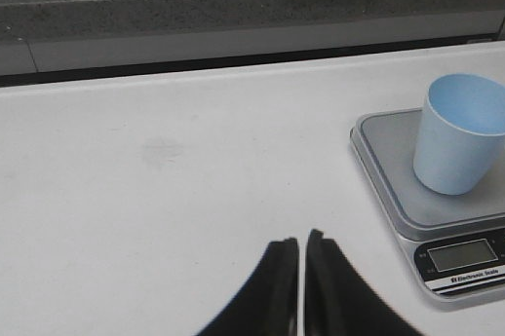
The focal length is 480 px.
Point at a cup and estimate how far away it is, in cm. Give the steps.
Location: (472, 116)
Endpoints: (445, 194), (484, 78)
Size in the image = √((484 - 445)² + (194 - 78)²) = 122 px
Actual size ≈ 10.1 cm
Depth = focal length · actual size / size in the image = 480 · 10.1 / 122 = 39.7 cm
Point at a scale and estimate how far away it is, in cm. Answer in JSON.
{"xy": [491, 240], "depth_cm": 40.4}
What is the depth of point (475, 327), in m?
0.371
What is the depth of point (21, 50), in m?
0.514
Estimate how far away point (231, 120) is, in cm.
52.0
